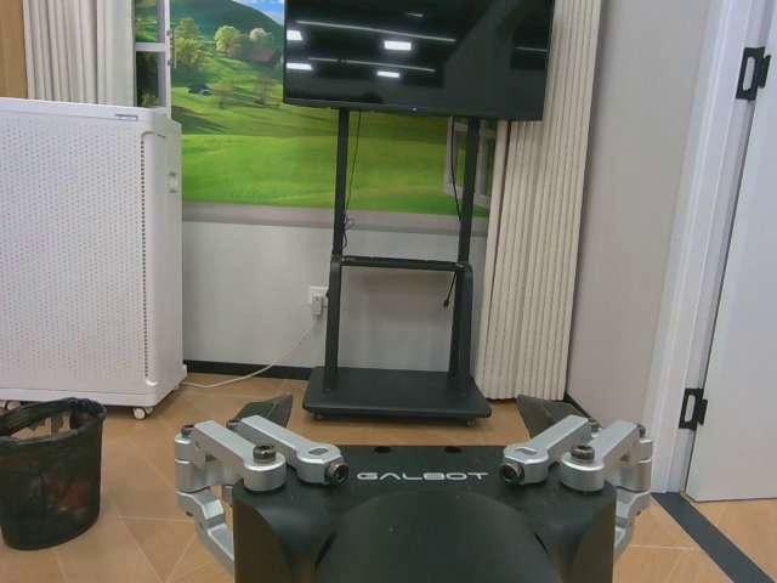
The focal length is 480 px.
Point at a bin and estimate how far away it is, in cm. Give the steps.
Location: (47, 468)
Endpoints: (52, 401), (52, 545)
Size in the image = 545 − 401 = 144 px
Physical size ≈ 32.6 cm
Distance = focal length × physical size / size in the image = 480 × 32.6 / 144 = 108.7 cm
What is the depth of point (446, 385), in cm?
194.7
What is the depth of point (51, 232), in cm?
153.3
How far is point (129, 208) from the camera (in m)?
1.525
